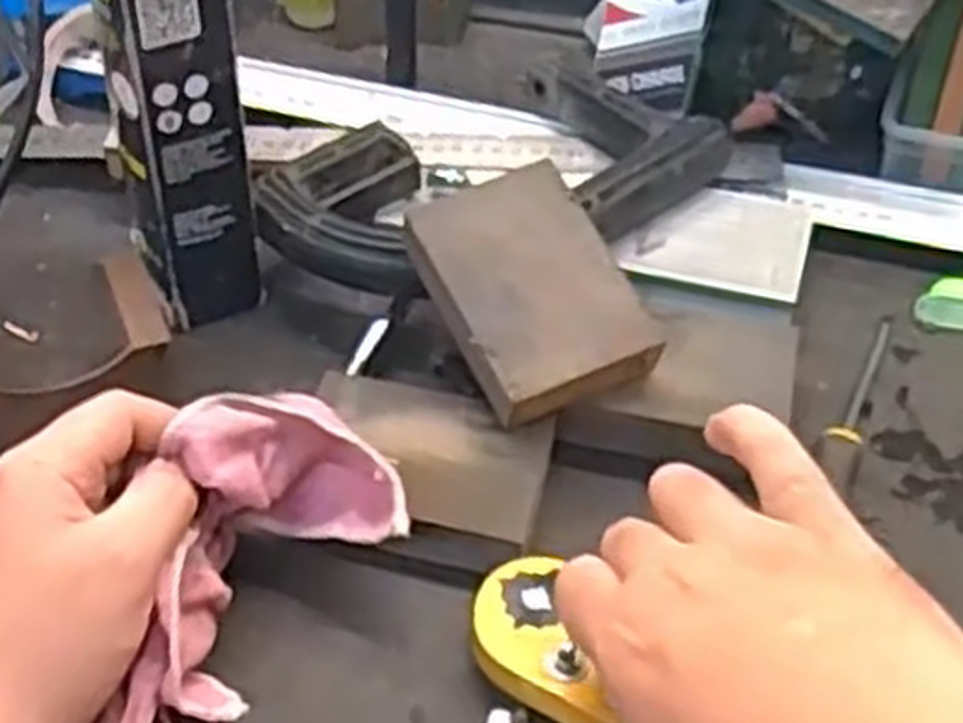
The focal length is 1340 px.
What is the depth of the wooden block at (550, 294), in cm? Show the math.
Edges: (481, 184), (588, 397)
True size ≈ 9.9 cm
Apparent size = √((588 - 481)² + (397 - 184)²) = 238 px
Distance = focal length × true size / apparent size = 1340 × 9.9 / 238 = 55.7 cm
